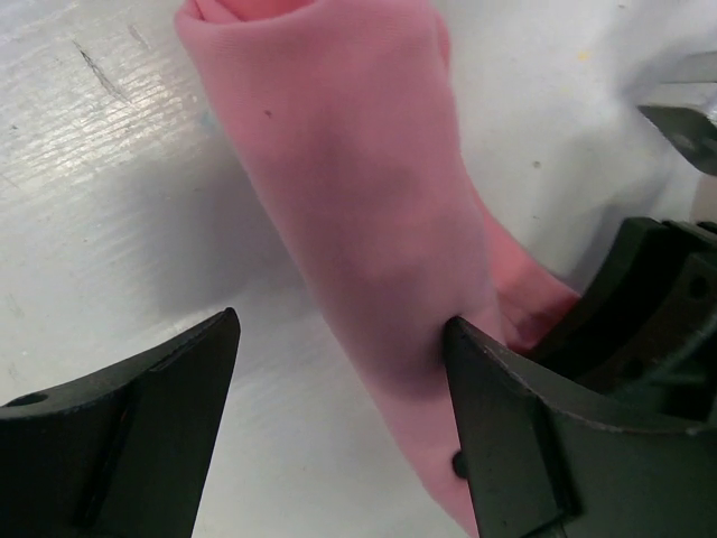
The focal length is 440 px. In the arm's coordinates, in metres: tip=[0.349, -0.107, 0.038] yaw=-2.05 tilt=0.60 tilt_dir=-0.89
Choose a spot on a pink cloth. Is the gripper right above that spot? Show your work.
Pink cloth: at (329, 92)
Where the gripper would land: (339, 323)
Offset right in the image ≈ -0.004 m
Offset up in the image ≈ 0.072 m
Image right, in the arm's axes = (cos(yaw), sin(yaw)) = (cos(-2.05), sin(-2.05)) = (-0.461, -0.887)
Image up, in the arm's axes = (-sin(yaw), cos(yaw)) = (0.887, -0.461)
Move = offset right * image right + offset up * image up = -0.004 * (-0.461, -0.887) + 0.072 * (0.887, -0.461) = (0.066, -0.030) m
Target = tip + move = (0.349, -0.107) + (0.066, -0.030) = (0.415, -0.137) m
Distance to move = sqrt(0.066^2 + (-0.030)^2) = 0.072 m
Lined up (within 0.02 m)? 0.072 >= 0.02, so no
